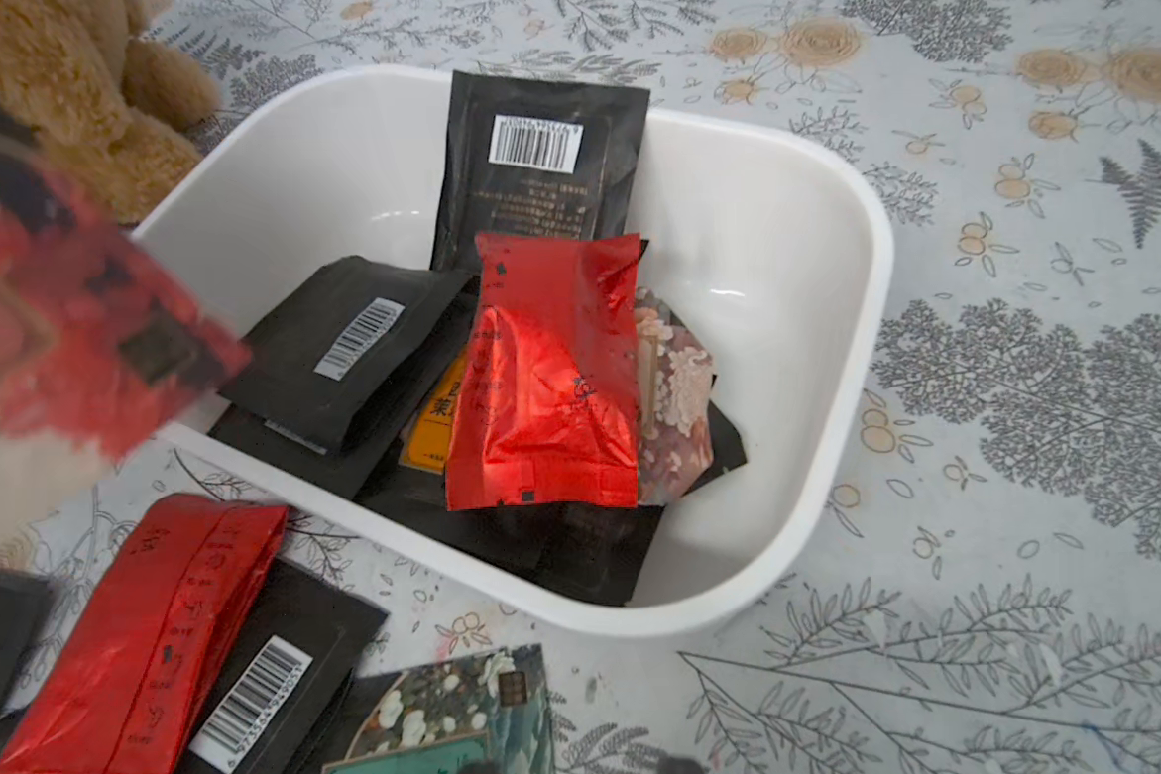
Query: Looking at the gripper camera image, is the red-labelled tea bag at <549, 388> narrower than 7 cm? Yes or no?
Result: yes
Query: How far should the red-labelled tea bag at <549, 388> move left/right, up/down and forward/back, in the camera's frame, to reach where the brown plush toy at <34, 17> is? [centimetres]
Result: 21.4 cm to the left, then 14.5 cm up, then 9.0 cm forward
